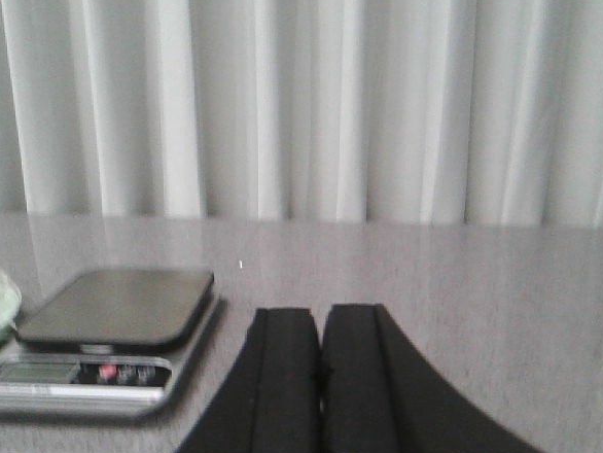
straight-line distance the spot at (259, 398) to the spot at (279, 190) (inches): 30
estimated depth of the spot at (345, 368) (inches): 4
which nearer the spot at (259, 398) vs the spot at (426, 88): spot at (259, 398)
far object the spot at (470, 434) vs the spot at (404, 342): spot at (404, 342)
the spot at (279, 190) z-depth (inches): 33
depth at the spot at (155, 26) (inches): 31
